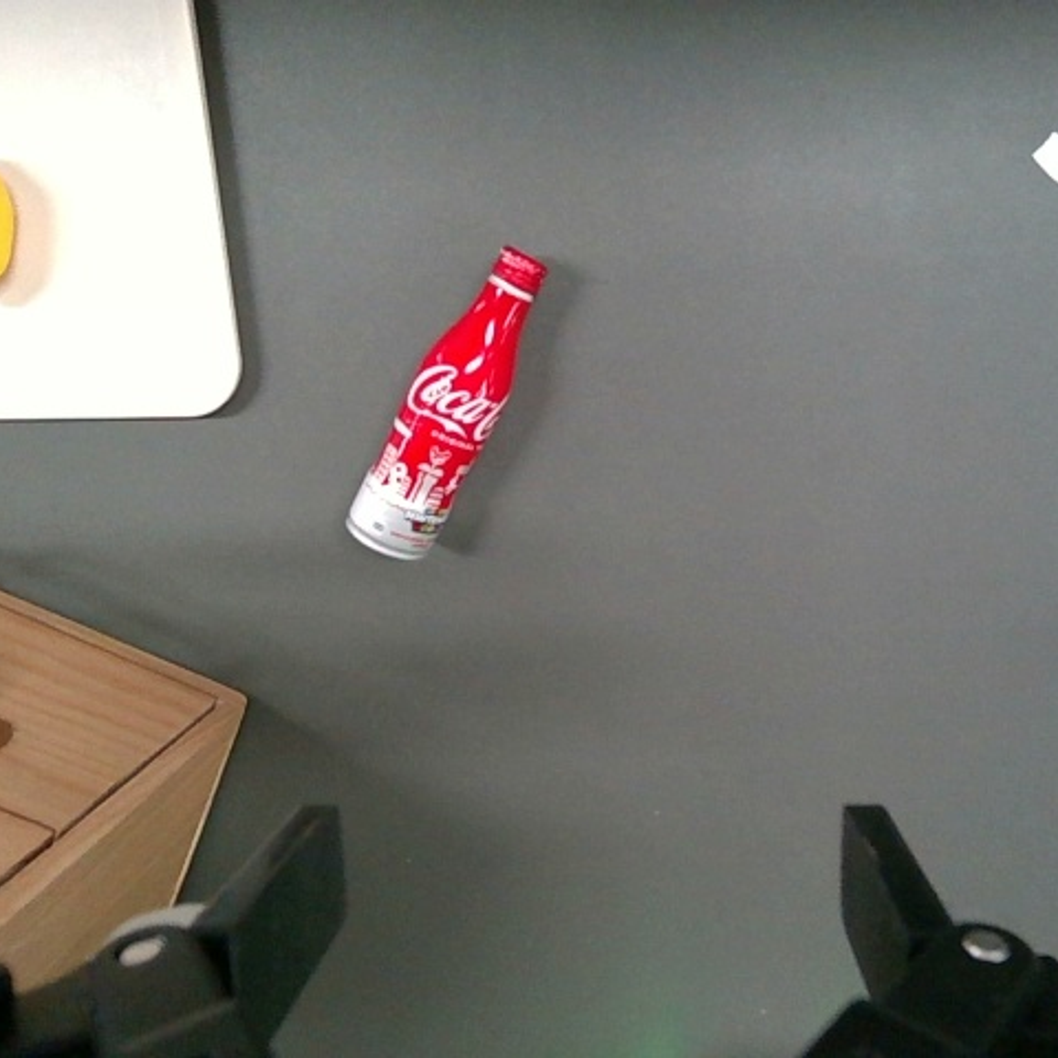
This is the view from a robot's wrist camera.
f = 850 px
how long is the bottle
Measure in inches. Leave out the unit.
7.3
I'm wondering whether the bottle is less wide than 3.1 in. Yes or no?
Yes
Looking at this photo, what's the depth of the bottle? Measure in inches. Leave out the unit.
18.3
